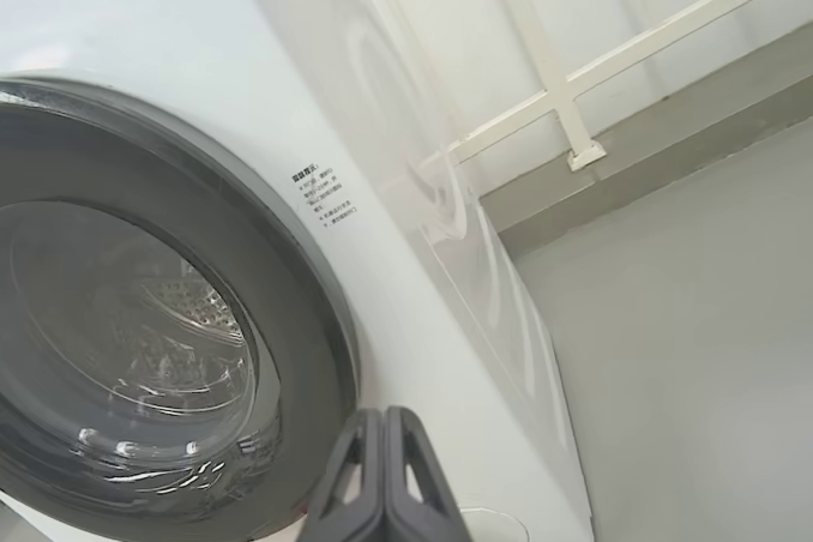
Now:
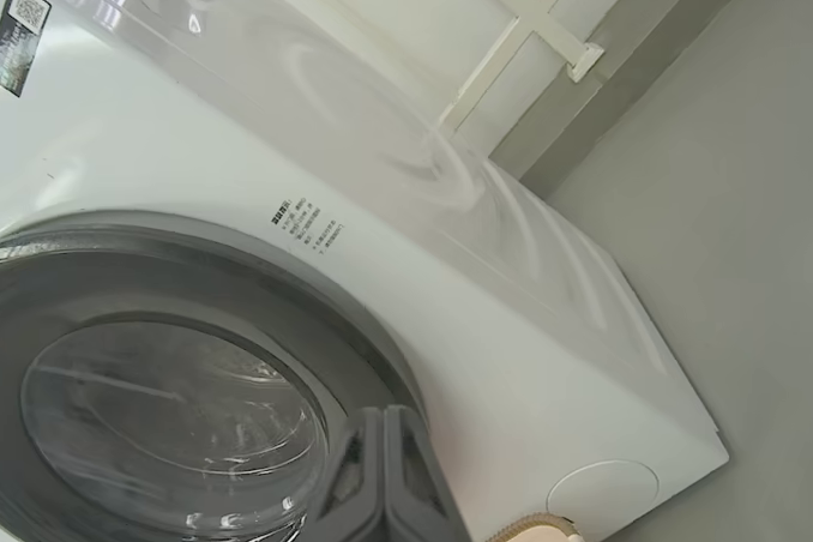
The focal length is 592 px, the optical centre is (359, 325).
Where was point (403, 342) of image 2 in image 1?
[361, 337]
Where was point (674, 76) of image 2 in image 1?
[656, 200]
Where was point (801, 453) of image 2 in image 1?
out of view
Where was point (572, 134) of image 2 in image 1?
[551, 214]
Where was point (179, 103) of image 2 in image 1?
[253, 29]
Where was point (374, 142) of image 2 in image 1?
[401, 145]
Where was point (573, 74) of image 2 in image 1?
[572, 162]
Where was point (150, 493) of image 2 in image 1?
[43, 391]
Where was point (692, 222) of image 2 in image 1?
[628, 332]
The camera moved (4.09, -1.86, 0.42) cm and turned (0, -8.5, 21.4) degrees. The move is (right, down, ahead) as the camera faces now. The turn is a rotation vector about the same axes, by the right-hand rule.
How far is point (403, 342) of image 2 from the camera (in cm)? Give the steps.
In image 1: (361, 337)
Lens distortion: small
With the camera's turn undone = (361, 337) rotated by (0, 8.5, -21.4) degrees = (452, 319)
Parallax in x = 452 - 403 = 49 px
Pixels from centre = 452 - 359 = 93 px
Depth = (focal length · move right - pixels from centre · move ahead) / parallax = (592 · 4.09 - 93 · 0.42) / 49 = (2421.28 - 39.06) / 49 = 2382.22 / 49 = 48.6 cm
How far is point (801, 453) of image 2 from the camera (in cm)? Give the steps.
In image 1: out of view, so can't triangulate
Depth ≈ 49.7 cm
